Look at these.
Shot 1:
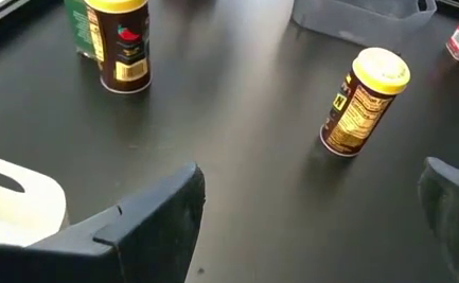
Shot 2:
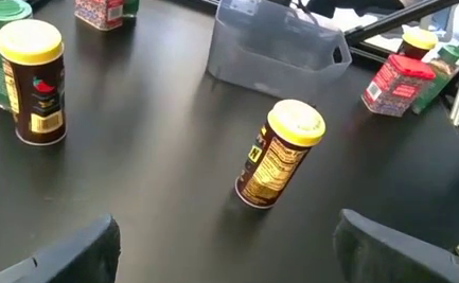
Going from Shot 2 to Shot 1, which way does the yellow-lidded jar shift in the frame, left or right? right
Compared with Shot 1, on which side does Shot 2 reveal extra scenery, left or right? right
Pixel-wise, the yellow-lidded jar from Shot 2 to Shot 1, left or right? right
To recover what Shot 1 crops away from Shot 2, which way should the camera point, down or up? up
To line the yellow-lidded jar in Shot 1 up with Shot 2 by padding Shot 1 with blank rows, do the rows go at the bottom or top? top
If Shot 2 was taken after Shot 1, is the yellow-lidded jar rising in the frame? no
